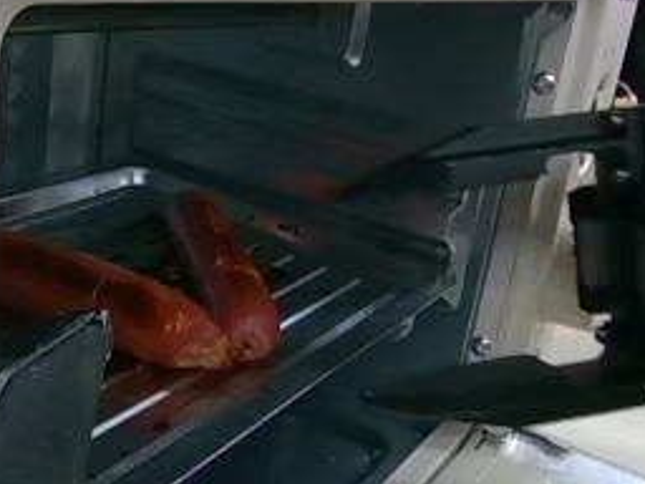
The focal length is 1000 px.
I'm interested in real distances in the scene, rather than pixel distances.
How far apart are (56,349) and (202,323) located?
0.19 m

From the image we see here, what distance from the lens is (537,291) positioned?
0.37 m

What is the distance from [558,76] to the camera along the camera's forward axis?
31.3 cm

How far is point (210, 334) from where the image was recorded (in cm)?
28.0

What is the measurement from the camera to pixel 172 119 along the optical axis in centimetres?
40.9

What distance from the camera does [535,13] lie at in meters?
0.31

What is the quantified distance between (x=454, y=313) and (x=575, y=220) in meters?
0.11

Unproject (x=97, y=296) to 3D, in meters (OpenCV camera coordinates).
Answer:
(-0.064, 0.015, 0.282)

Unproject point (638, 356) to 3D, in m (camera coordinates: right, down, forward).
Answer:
(0.082, 0.030, 0.256)

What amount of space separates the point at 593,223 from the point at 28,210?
213 millimetres

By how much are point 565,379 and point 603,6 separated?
0.12 metres

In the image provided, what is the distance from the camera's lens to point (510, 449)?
16.23 inches

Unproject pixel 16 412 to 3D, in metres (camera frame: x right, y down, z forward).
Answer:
(-0.025, 0.014, 0.081)

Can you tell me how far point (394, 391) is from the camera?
290mm

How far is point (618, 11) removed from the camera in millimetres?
322

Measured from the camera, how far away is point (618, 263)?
0.26 m
